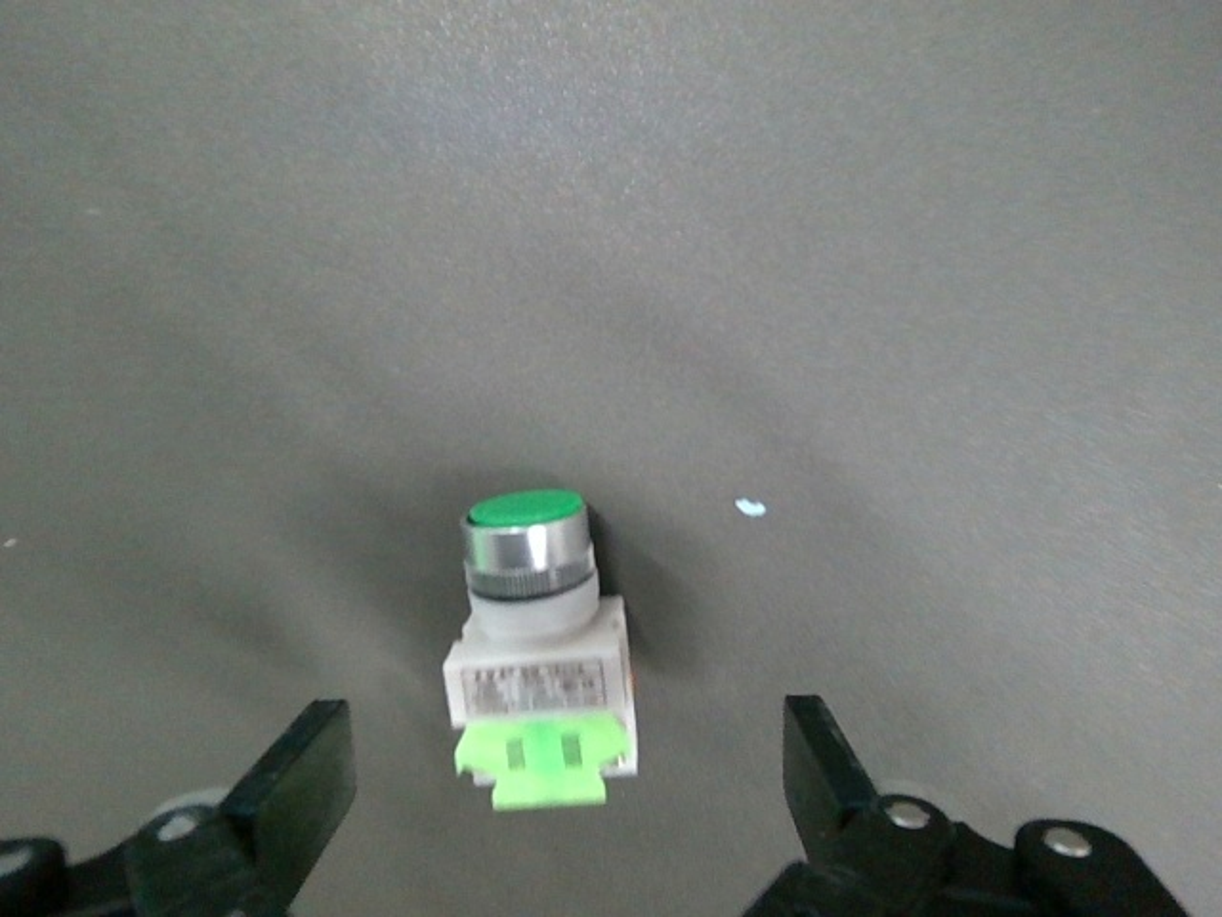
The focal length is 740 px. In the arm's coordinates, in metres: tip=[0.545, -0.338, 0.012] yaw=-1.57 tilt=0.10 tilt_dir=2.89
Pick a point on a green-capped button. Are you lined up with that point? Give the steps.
Green-capped button: pixel (535, 648)
Spot straight below the gripper: (570, 746)
Error right in the picture ≈ -0.005 m
Error up in the picture ≈ 0.027 m
Picture right, in the arm's axes = (cos(yaw), sin(yaw)) = (cos(-1.57), sin(-1.57)) = (0.001, -1.000)
Picture up, in the arm's axes = (-sin(yaw), cos(yaw)) = (1.000, 0.001)
Move = error right · picture right + error up · picture up = -0.005 · (0.001, -1.000) + 0.027 · (1.000, 0.001) = (0.027, 0.005) m
Goal = tip + move = (0.545, -0.338) + (0.027, 0.005) = (0.572, -0.333) m
Distance to move = √(0.027² + 0.005²) = 0.027 m
Lined up (within 0.02 m)? 0.027 ≥ 0.02, so no
